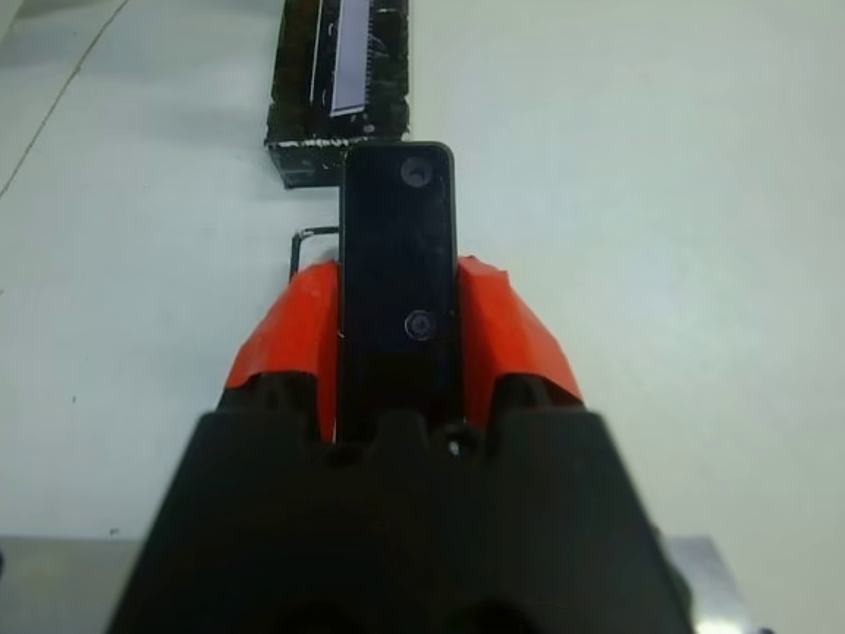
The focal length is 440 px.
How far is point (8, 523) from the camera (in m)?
0.143
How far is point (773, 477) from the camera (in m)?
0.128
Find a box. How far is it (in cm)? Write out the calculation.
Position in the image: (341, 68)
Edge pixels: (276, 63), (407, 63)
Size in pixels = 407 - 276 = 131 px
Real size ≈ 5.3 cm
Depth = focal length * real size / size in pixels = 440 * 5.3 / 131 = 17.8 cm
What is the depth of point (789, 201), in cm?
15.7
